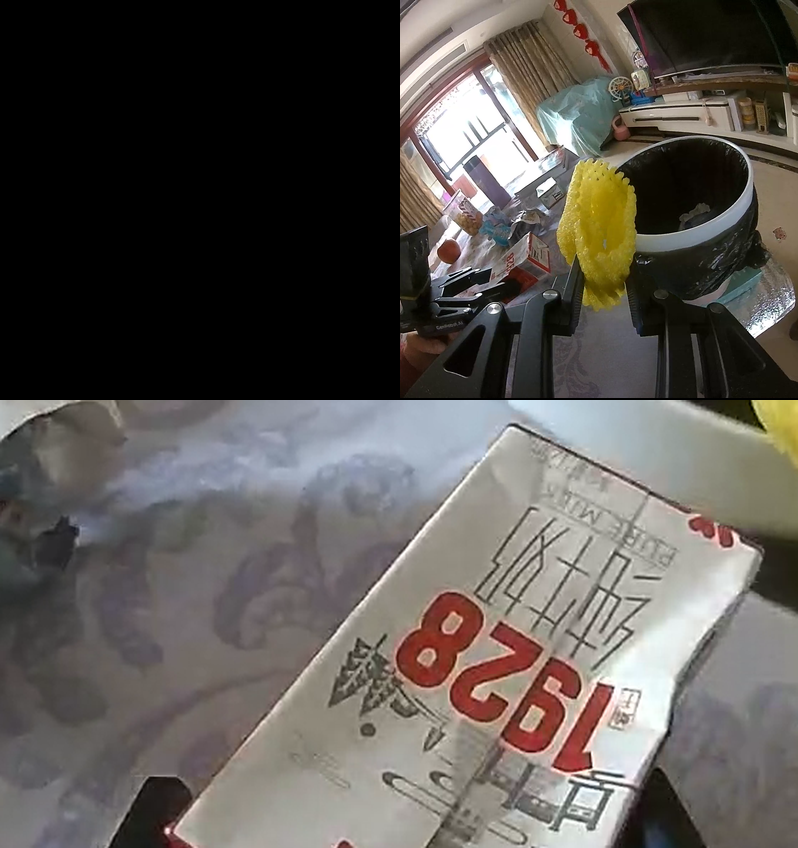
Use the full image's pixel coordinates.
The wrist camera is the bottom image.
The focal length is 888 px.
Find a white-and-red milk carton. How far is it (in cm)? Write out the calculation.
Pixel: (467, 733)
Opposite edges: (324, 647), (626, 818)
Apparent size = √((626 - 324)² + (818 - 647)²) = 347 px
True size ≈ 4.5 cm
Distance from the camera = focal length × true size / apparent size = 888 × 4.5 / 347 = 11.5 cm
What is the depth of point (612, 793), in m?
0.106
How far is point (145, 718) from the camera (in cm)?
15.8
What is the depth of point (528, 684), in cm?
11.6
